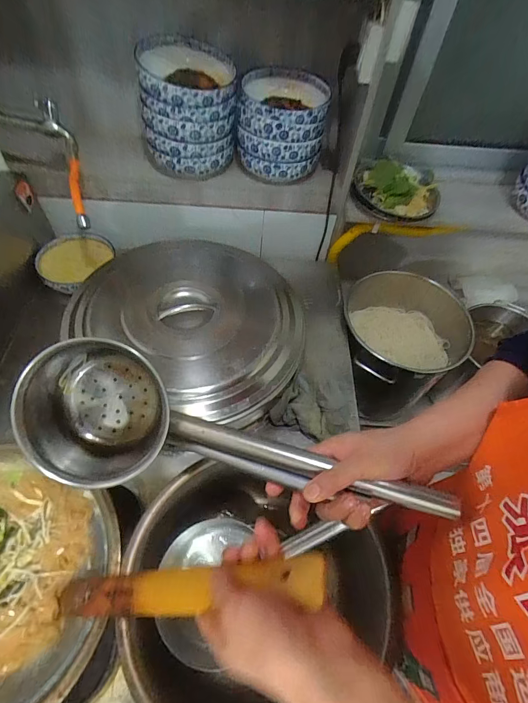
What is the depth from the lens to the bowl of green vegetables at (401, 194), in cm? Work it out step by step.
Edges: (351, 190), (438, 190)
Real span across the line of sight ≈ 21.9 cm
Span in the image = 438 - 351 = 87 px
Focal length ≈ 370 px
Distance = focal length × real span / span in the image = 370 × 21.9 / 87 = 93.1 cm
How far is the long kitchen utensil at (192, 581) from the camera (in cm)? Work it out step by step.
Edges: (60, 598), (326, 580)
Real span across the line of sight ≈ 26.4 cm
Span in the image = √((326 - 60)² + (598 - 580)²) = 267 px
Distance = focal length × real span / span in the image = 370 × 26.4 / 267 = 36.6 cm
